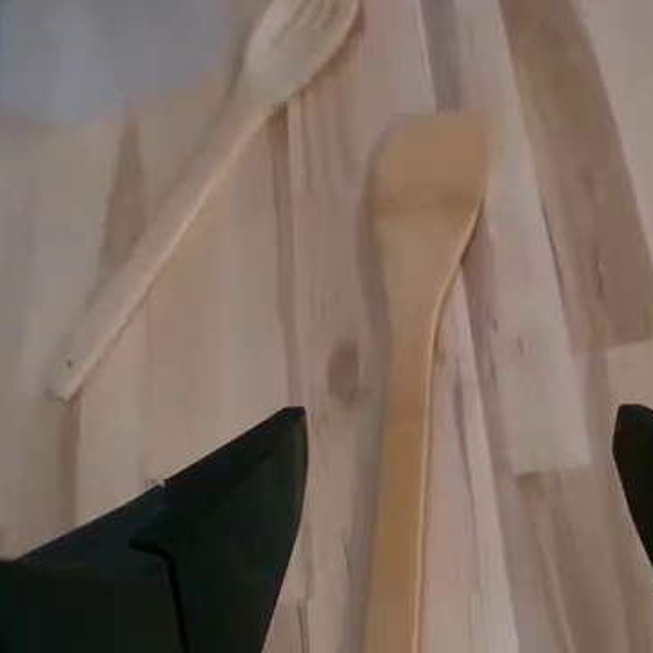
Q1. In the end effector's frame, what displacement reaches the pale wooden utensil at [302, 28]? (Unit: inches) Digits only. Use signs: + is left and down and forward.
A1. (3.2, -4.0, 12.1)

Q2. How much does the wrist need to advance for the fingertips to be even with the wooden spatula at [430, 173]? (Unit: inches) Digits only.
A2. 8.9

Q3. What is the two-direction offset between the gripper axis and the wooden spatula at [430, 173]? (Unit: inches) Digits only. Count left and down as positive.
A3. (0.1, -0.9)

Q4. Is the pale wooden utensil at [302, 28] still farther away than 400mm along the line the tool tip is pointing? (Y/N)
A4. N.

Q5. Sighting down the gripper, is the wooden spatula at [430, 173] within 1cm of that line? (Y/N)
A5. N.

